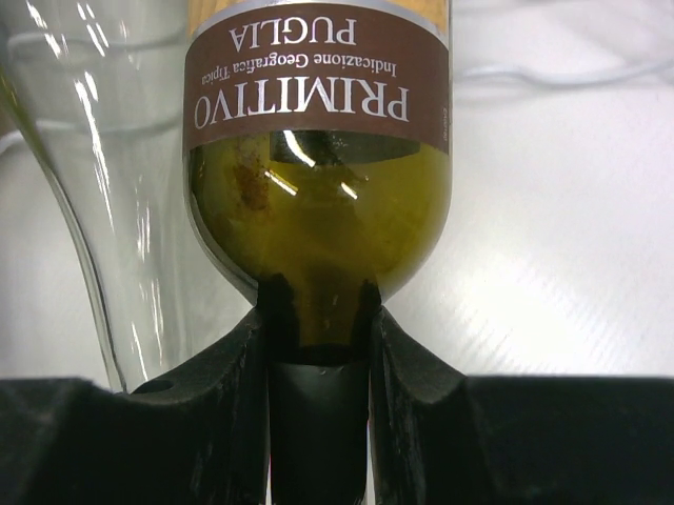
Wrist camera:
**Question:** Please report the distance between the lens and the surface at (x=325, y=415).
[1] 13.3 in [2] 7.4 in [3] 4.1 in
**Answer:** [3] 4.1 in

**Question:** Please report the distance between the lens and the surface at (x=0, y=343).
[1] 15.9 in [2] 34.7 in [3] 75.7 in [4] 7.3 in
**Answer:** [4] 7.3 in

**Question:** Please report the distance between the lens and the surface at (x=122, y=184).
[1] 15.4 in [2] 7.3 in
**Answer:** [2] 7.3 in

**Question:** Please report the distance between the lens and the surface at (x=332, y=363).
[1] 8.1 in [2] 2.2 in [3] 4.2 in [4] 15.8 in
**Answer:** [3] 4.2 in

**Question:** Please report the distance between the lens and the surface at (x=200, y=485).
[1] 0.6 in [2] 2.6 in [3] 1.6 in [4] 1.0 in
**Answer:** [2] 2.6 in

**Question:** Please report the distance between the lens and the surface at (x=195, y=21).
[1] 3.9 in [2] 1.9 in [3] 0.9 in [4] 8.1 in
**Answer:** [1] 3.9 in

